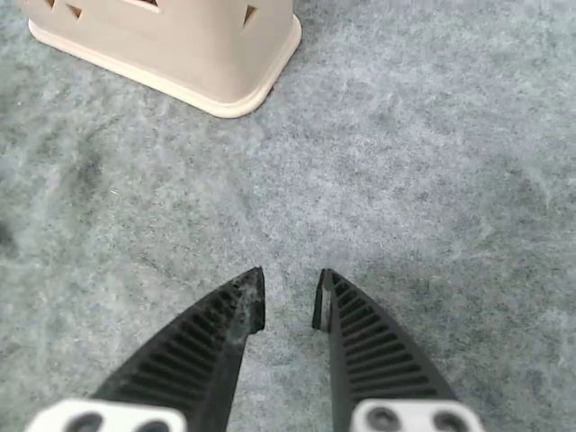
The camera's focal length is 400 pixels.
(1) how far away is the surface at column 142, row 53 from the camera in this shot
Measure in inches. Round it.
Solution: The depth is 7in.
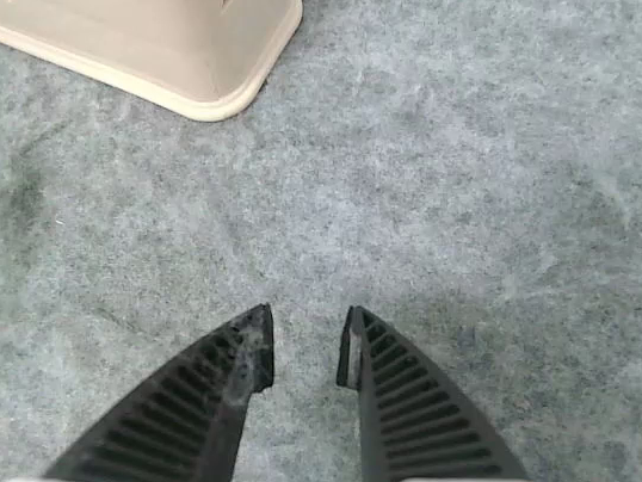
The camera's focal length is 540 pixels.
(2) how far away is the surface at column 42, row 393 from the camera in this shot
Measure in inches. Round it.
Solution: The depth is 6in.
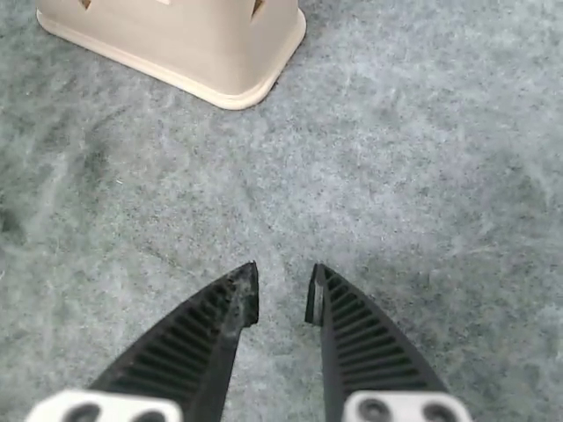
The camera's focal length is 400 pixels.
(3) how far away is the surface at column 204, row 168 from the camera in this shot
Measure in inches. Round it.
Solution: The depth is 7in.
